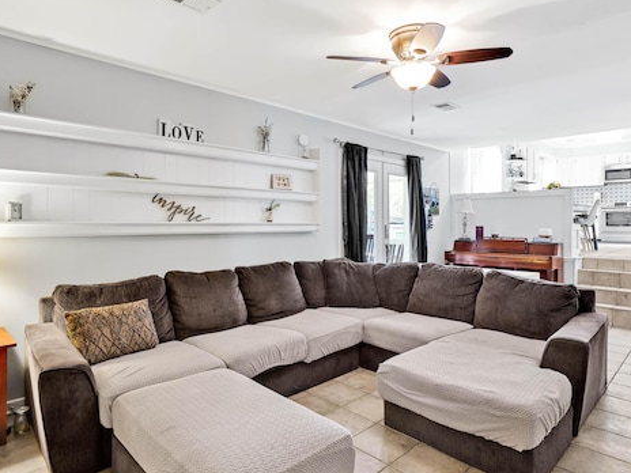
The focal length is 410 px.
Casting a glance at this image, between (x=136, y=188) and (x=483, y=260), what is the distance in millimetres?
4887

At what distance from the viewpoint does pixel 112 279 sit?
323cm

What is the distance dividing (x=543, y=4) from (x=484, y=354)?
2117 mm

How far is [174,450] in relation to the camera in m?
1.66

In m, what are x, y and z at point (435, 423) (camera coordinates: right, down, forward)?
(0.69, 1.06, 2.40)

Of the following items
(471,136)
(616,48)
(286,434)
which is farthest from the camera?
(471,136)

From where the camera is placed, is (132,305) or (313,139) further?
(313,139)

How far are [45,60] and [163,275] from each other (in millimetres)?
1793

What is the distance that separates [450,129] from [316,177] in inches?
82.0

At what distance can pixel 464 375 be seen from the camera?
7.72 ft

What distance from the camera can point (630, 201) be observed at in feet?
27.5

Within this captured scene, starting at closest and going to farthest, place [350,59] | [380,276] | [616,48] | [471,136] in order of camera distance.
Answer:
[350,59], [616,48], [380,276], [471,136]

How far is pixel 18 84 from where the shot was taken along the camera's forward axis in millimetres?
2758

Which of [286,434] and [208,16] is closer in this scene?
[286,434]

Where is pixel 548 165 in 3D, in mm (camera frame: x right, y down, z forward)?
(5248, -1618, 9195)

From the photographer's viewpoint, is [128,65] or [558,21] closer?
[558,21]

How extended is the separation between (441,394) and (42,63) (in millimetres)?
3376

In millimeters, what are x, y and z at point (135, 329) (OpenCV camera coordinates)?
(-1173, 602, 2716)

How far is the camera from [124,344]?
104 inches

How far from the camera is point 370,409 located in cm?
290

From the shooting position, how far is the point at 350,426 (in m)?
2.68

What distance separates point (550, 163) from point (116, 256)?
927 centimetres

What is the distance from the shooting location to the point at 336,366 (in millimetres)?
3450
